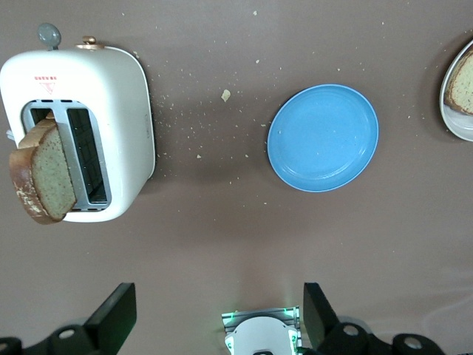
Looking through the wrist camera, on which side of the gripper would you find the toaster: right or left? -> left
To put the toaster dead centre, is aiming the camera a bit more to the left the correct fix? -> yes
